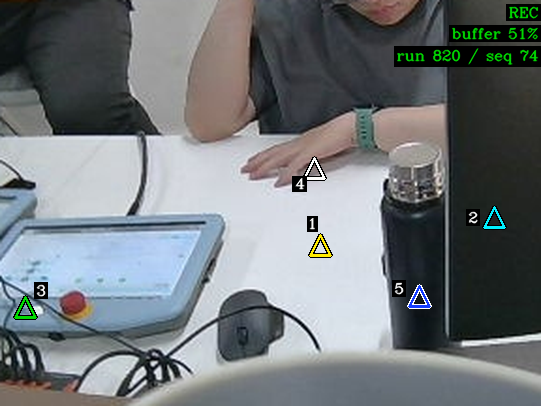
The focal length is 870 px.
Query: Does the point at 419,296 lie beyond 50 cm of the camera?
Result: Yes.
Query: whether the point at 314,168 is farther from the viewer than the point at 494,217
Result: Yes.
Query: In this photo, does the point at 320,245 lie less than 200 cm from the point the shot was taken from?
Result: Yes.
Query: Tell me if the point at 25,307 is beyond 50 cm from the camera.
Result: Yes.
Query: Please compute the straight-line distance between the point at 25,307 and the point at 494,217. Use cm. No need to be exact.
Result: ~61 cm.
